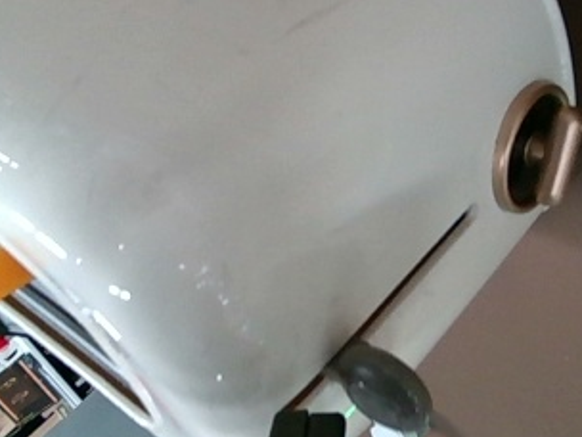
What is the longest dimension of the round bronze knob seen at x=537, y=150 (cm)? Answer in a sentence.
From one end to the other, the round bronze knob seen at x=537, y=150 is roughly 3.8 centimeters.
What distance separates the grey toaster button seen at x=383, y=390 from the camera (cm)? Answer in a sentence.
The scene depth at the grey toaster button seen at x=383, y=390 is 16.2 centimeters.
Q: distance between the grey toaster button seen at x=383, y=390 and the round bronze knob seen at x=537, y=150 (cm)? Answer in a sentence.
Measured in 3D, the distance from the grey toaster button seen at x=383, y=390 to the round bronze knob seen at x=537, y=150 is 8.6 centimeters.
